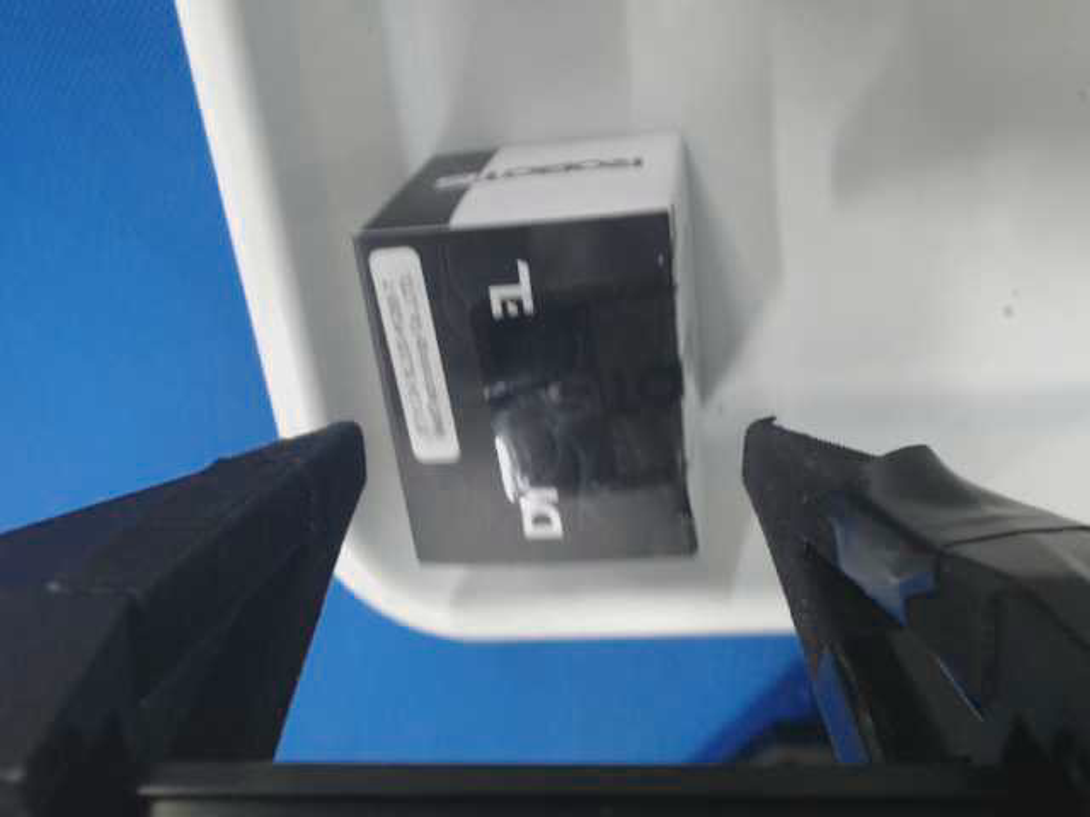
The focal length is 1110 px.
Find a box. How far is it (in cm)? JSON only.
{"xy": [537, 349], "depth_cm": 16.3}
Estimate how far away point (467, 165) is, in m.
0.192
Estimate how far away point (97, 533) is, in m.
0.103
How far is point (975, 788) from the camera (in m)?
0.085
